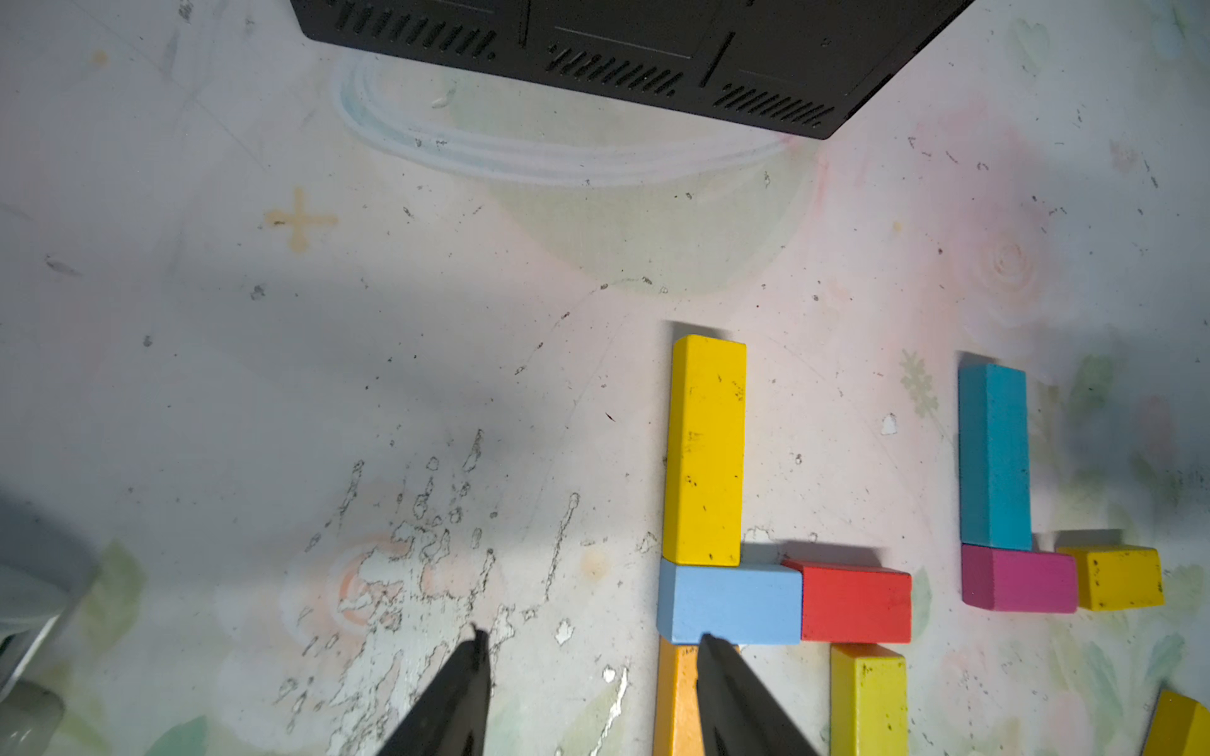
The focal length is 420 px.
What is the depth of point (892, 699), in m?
0.188
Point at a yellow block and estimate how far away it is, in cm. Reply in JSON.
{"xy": [703, 489], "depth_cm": 17.6}
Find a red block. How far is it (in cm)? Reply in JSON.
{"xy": [854, 600], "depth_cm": 18.9}
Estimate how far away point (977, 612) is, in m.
0.225
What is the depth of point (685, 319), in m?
0.198
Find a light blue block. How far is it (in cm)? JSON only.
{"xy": [741, 605], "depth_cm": 17.5}
